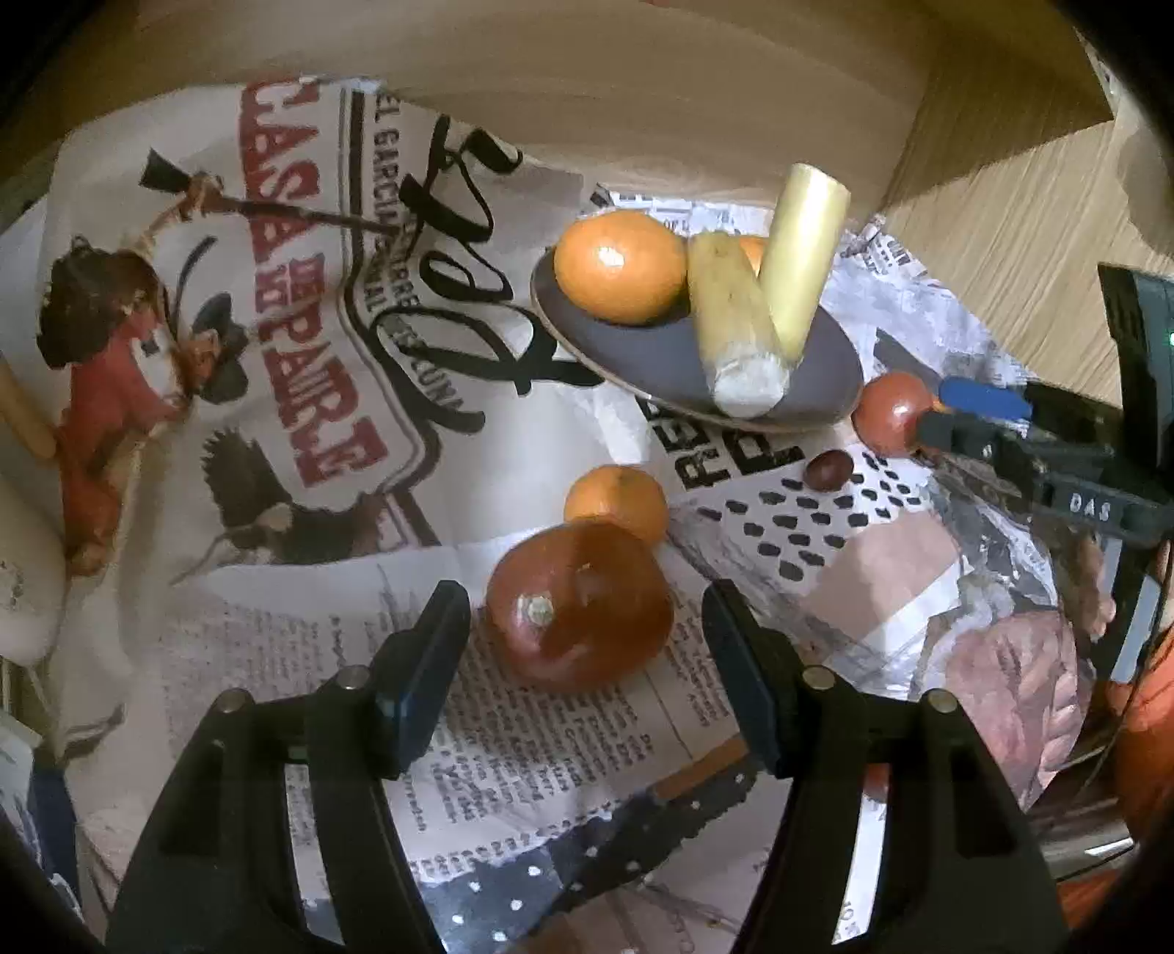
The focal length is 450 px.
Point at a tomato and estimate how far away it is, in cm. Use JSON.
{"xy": [578, 609], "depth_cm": 10.3}
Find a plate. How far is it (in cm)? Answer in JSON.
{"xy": [660, 361], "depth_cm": 21.3}
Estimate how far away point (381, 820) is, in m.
0.043
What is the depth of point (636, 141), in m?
0.282
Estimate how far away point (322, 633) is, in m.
0.115
